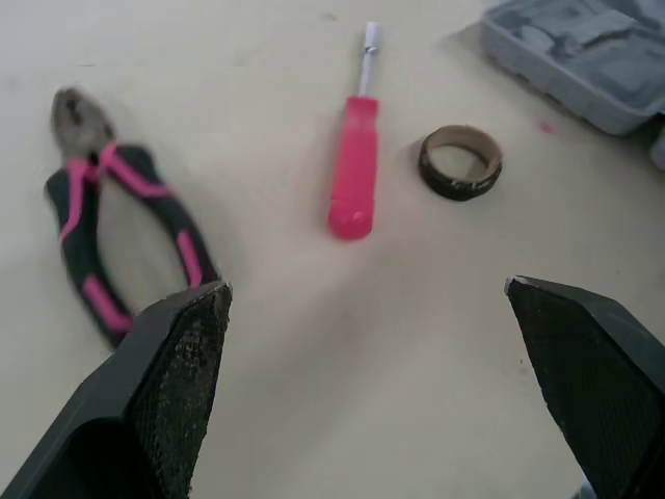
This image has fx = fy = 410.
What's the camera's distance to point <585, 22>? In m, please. I'd say 0.283 m.
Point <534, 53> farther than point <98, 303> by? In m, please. That's about 0.097 m.
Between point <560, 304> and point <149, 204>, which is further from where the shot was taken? Point <149, 204> sits farther back.
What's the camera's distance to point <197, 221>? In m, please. Estimated at 0.197 m.
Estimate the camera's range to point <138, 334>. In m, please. It's roughly 0.069 m from the lens.
